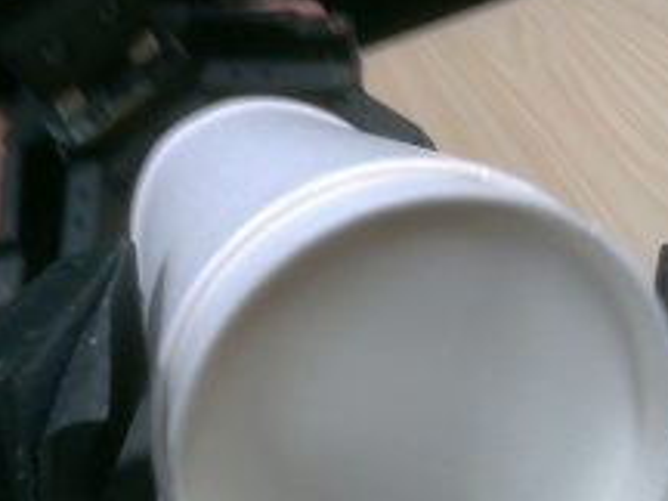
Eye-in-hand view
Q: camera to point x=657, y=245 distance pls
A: 11.5 in
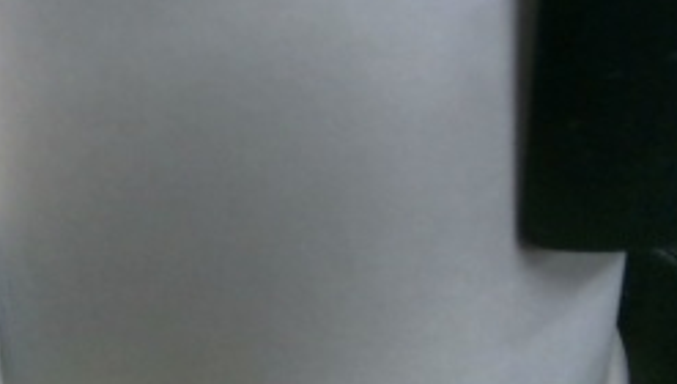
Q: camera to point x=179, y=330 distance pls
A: 2.0 in
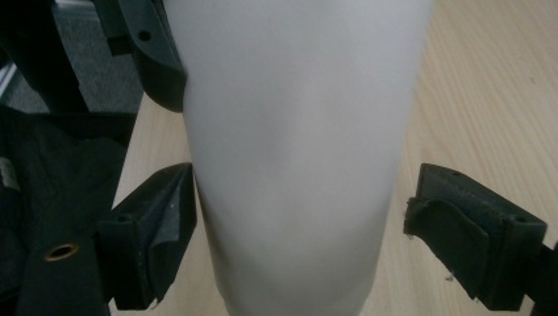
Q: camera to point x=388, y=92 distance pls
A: 3.2 in
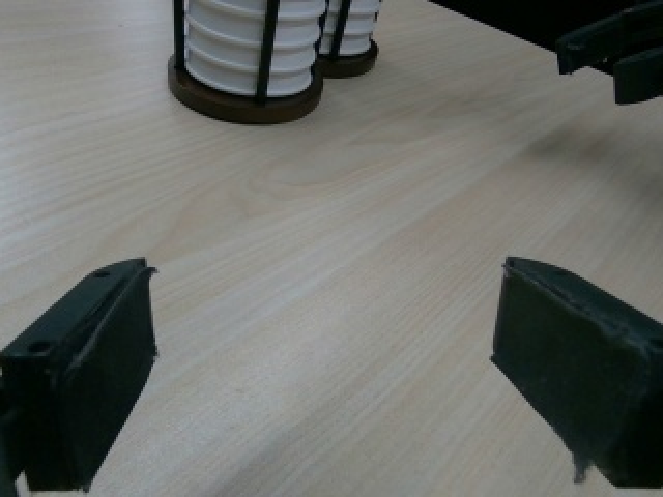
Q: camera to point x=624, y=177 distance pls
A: 12.9 in
